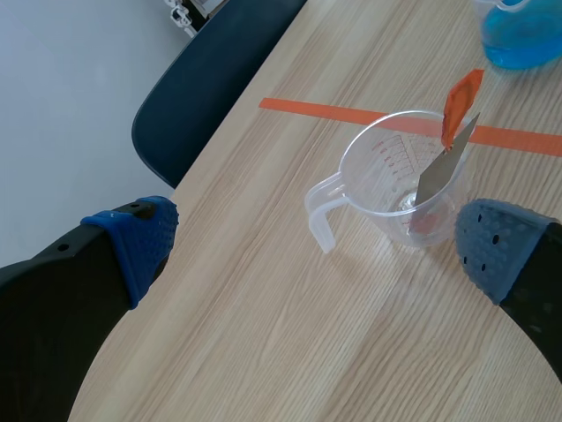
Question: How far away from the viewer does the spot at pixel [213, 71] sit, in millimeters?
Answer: ~659 millimeters

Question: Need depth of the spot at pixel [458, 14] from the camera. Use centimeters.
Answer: ~41.6 centimeters

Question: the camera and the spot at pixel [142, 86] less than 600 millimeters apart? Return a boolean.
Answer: false

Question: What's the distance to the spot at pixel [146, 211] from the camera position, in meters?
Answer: ~0.100 meters

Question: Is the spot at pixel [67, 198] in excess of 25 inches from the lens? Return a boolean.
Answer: true

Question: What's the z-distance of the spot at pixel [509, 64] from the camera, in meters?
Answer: ~0.331 meters

